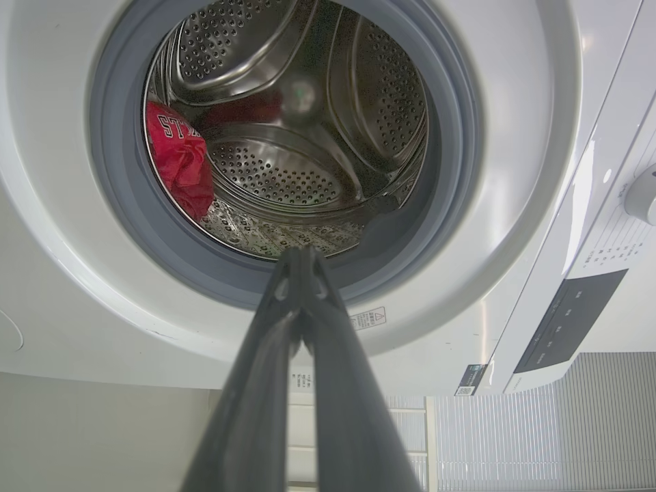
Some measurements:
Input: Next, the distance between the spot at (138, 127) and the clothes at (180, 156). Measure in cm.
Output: roughly 7.8 centimetres
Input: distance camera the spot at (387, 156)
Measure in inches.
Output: roughly 27.0 inches
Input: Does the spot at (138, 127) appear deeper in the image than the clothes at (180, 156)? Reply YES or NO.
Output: NO
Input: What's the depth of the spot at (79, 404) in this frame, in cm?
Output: roughly 68.8 centimetres
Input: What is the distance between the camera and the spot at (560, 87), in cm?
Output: roughly 25.1 centimetres
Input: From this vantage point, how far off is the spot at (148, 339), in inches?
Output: roughly 15.4 inches
